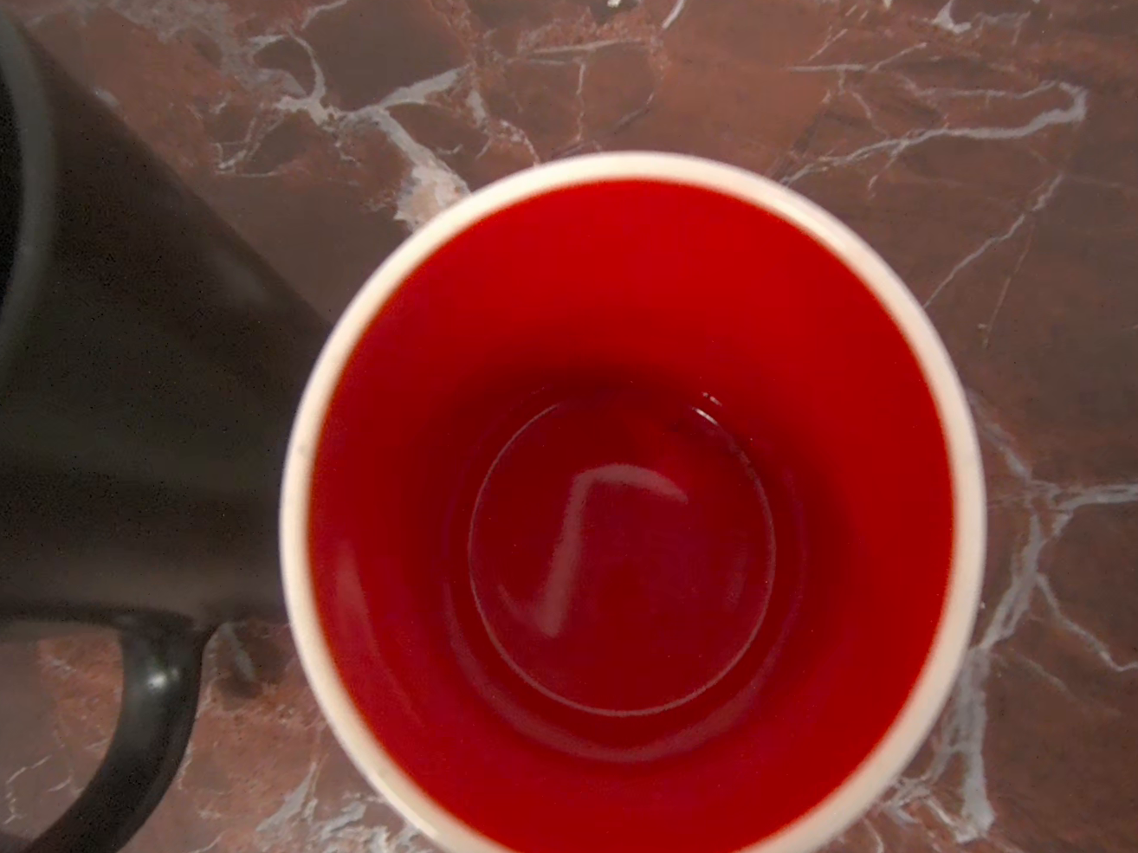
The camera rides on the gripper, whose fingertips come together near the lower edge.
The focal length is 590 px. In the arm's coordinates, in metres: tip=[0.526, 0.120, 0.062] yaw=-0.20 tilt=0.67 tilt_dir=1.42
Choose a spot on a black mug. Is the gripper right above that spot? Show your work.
Black mug: pixel (54, 352)
Going straight down, the gripper lands at: (594, 833)
Offset right in the image ≈ -0.055 m
Offset up in the image ≈ 0.057 m
Image right, in the arm's axes = (cos(yaw), sin(yaw)) = (cos(-0.20), sin(-0.20)) = (0.980, -0.199)
Image up, in the arm's axes = (-sin(yaw), cos(yaw)) = (0.199, 0.980)
Move = offset right × image right + offset up × image up = -0.055 × (0.980, -0.199) + 0.057 × (0.199, 0.980) = (-0.043, 0.067) m
Goal = tip + move = (0.526, 0.120) + (-0.043, 0.067) = (0.483, 0.187) m
Length of the move = √((-0.043)² + 0.067²) = 0.080 m
Lined up (within 0.02 m)? 0.080 ≥ 0.02, so no
